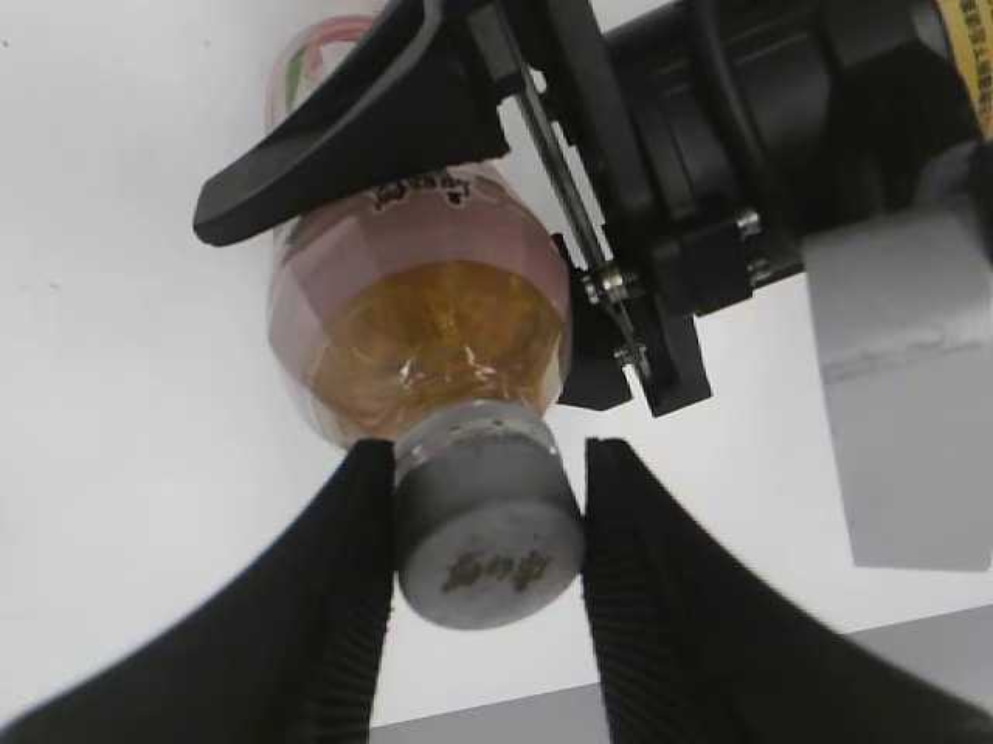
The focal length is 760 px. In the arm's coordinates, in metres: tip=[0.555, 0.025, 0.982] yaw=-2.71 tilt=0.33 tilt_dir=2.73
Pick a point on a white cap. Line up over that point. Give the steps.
White cap: pixel (484, 540)
Spot straight below the gripper: (492, 503)
Error right in the image ≈ -0.003 m
Error up in the image ≈ 0.005 m, after correcting for the viewing angle (in raw pixels, the point is below the landing spot)
Image right, in the arm's axes = (cos(yaw), sin(yaw)) = (cos(-2.71), sin(-2.71)) = (-0.908, -0.418)
Image up, in the arm's axes = (-sin(yaw), cos(yaw)) = (0.418, -0.908)
Move = error right × image right + error up × image up = -0.003 × (-0.908, -0.418) + 0.005 × (0.418, -0.908) = (0.005, -0.003) m
Target = tip + move = (0.555, 0.025) + (0.005, -0.003) = (0.560, 0.022) m
Length of the move = √(0.005² + (-0.003)²) = 0.006 m
Lined up before the move (within 0.02 m)? 0.006 < 0.02, so yes
